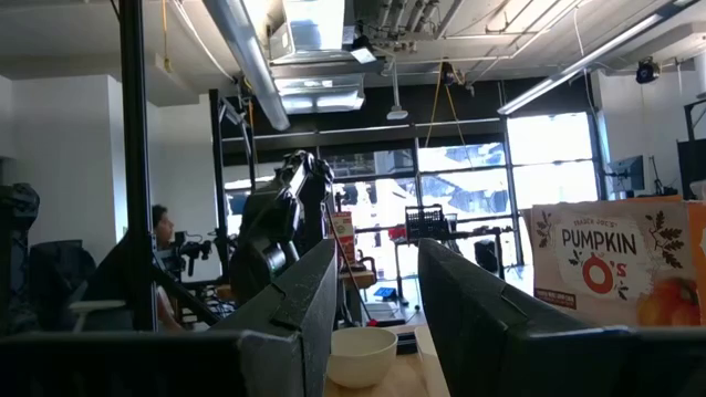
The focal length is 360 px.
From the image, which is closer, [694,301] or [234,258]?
[694,301]

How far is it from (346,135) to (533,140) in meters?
2.346

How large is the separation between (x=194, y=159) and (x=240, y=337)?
162.24 inches

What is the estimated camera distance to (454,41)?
3.673 m

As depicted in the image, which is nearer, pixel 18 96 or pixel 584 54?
pixel 18 96

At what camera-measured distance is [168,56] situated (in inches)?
127.56

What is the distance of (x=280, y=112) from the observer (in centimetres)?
394.2

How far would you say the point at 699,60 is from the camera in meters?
3.935

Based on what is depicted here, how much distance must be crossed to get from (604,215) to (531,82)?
492.4 cm

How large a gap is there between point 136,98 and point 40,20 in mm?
3095

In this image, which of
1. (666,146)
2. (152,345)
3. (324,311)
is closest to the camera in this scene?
(152,345)

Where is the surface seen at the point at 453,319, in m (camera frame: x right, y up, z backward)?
(0.023, -0.027, -0.082)

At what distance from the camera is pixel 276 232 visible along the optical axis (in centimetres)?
50.3

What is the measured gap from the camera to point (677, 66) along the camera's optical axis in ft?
13.199

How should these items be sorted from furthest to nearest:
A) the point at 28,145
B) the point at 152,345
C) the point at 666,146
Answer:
the point at 666,146
the point at 28,145
the point at 152,345

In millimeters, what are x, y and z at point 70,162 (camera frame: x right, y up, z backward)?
(-2523, 326, -3163)

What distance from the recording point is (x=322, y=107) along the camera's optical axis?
431.3cm

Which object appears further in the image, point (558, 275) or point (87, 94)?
point (87, 94)

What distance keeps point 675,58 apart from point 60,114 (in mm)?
6250

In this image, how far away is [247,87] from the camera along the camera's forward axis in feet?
13.133

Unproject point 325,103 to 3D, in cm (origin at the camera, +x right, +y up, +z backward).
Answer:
(-31.9, 111.6, -424.0)

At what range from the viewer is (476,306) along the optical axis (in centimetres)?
7.0

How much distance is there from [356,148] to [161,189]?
225.2cm
